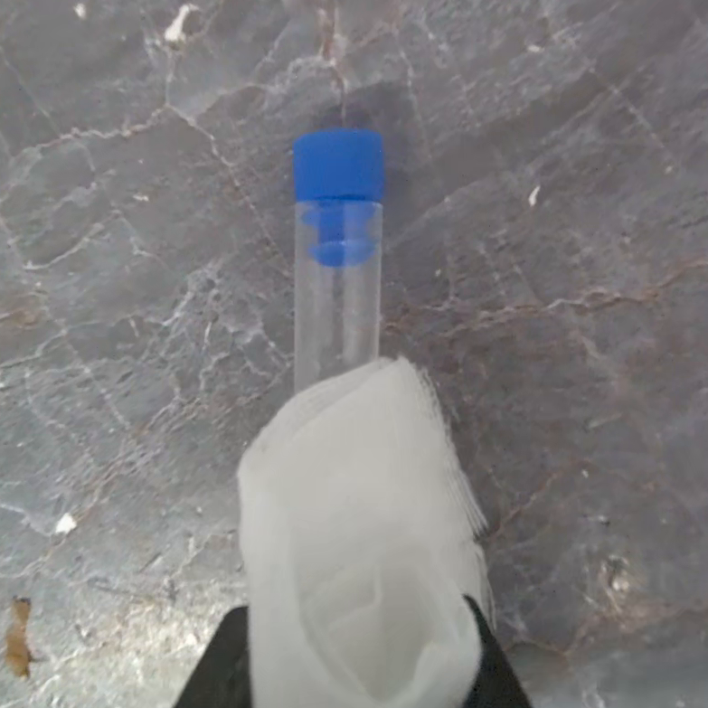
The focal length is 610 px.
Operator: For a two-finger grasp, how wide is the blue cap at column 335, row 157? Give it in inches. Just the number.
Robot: 0.6
